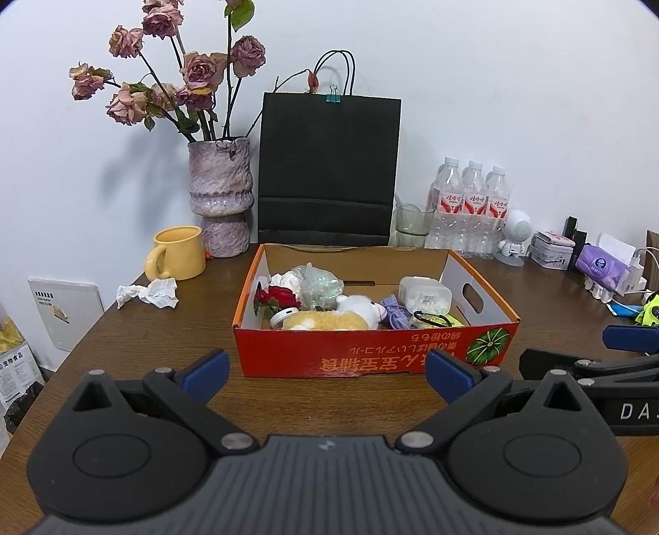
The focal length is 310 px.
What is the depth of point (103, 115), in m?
0.55
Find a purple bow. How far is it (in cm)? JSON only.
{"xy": [396, 313], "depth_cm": 39.1}
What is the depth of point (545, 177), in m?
0.63
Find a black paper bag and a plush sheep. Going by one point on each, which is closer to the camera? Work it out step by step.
Black paper bag: pixel (330, 169), depth ≈ 53.5 cm
Plush sheep: pixel (330, 317), depth ≈ 34.1 cm
Compare the depths: 34.1 < 53.5
Answer: plush sheep
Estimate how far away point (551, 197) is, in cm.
65.1
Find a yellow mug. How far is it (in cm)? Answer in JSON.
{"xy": [177, 253], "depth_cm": 49.0}
